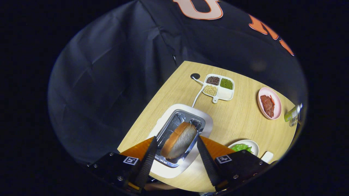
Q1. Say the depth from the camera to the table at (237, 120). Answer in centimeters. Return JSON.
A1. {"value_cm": 31.3}

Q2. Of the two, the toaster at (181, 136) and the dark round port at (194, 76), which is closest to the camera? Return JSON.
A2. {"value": "toaster"}

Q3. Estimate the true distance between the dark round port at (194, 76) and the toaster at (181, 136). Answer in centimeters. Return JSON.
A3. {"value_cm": 44.6}

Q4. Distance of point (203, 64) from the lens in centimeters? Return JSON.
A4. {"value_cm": 55.6}

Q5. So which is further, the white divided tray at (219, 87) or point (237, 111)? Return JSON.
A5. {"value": "white divided tray at (219, 87)"}

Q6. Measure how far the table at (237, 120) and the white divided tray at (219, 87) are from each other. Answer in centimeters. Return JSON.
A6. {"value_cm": 19.6}

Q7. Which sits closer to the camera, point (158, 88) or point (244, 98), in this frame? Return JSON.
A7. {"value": "point (244, 98)"}

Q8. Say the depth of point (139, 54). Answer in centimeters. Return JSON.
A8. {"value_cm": 61.6}

